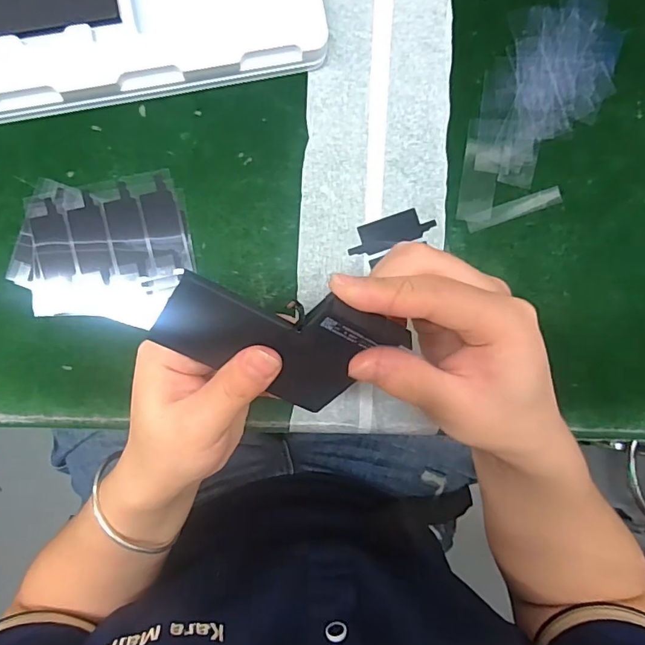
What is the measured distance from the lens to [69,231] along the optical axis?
0.274 m

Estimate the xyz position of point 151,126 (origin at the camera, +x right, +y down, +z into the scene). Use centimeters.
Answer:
(-10.4, -11.9, 28.5)

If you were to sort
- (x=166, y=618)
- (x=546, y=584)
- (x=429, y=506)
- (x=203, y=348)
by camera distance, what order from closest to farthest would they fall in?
(x=203, y=348) < (x=166, y=618) < (x=546, y=584) < (x=429, y=506)

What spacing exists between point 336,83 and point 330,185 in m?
0.063

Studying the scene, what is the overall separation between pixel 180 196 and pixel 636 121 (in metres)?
0.295

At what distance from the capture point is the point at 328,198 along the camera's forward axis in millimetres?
301

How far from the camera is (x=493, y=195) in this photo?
31.7 centimetres

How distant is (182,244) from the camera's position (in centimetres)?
28.4

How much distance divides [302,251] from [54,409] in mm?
178

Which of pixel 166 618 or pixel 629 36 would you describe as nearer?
pixel 166 618

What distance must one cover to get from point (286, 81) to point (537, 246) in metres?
0.188

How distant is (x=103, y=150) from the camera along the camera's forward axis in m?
0.280

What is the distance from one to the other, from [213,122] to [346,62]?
0.298 feet

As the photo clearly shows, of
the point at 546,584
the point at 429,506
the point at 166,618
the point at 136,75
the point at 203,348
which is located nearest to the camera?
the point at 203,348

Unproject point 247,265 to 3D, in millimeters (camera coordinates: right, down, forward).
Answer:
(-47, -35, 291)

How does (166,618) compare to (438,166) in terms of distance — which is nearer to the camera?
(166,618)

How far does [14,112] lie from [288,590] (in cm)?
32.0

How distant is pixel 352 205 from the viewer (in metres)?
0.303

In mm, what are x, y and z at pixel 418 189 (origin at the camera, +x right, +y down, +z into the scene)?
(59, -83, 309)

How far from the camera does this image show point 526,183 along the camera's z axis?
1.048ft

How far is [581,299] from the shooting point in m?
0.324

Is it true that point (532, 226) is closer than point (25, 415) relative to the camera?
No

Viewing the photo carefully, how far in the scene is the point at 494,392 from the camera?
0.202 m
